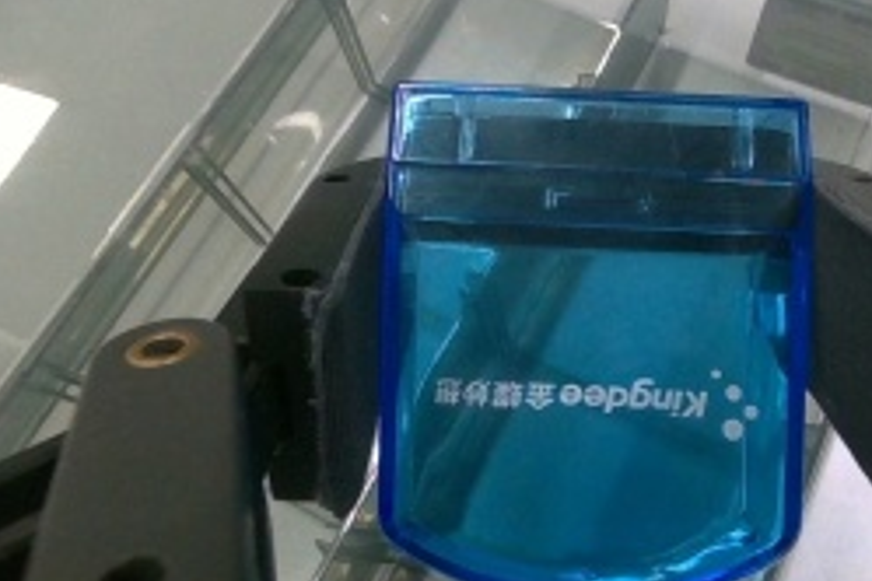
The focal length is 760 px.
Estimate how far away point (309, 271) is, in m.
0.080
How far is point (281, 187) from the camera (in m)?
0.190
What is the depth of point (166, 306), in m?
0.180
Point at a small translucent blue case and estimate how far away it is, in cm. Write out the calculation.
Location: (597, 215)
Edges: (384, 339), (807, 356)
Apparent size = √((807 - 384)² + (356 - 339)²) = 423 px
True size ≈ 5.3 cm
Depth = focal length × true size / apparent size = 760 × 5.3 / 423 = 9.5 cm
